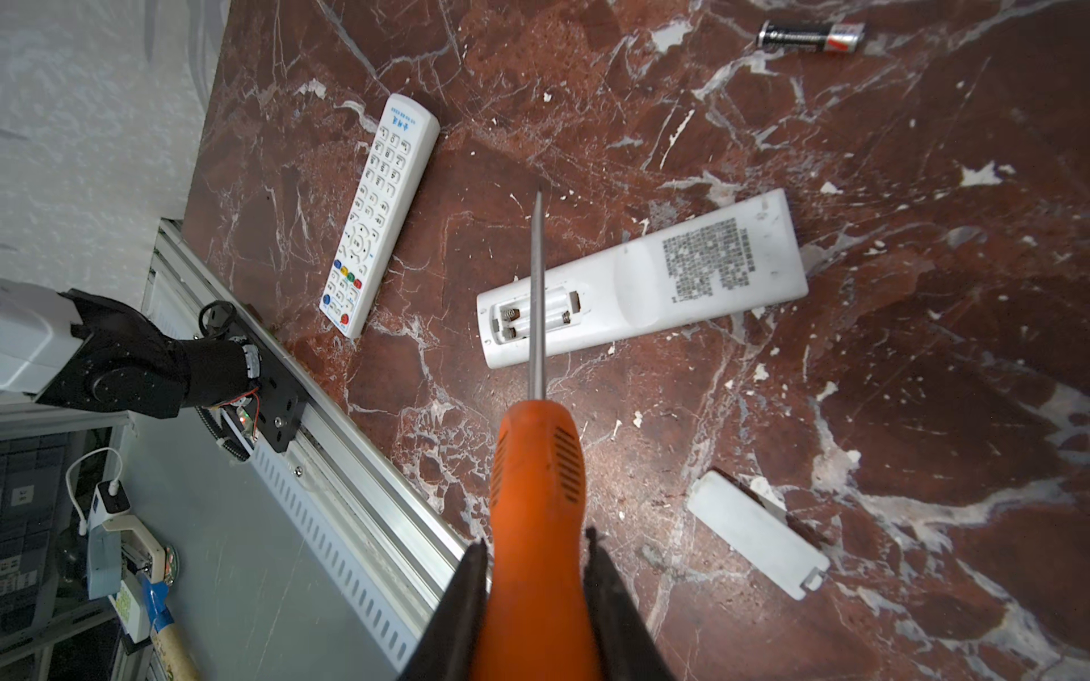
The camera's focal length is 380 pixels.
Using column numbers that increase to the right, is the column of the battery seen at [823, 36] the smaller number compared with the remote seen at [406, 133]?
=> No.
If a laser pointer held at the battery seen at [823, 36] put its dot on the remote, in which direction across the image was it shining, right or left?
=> Left.
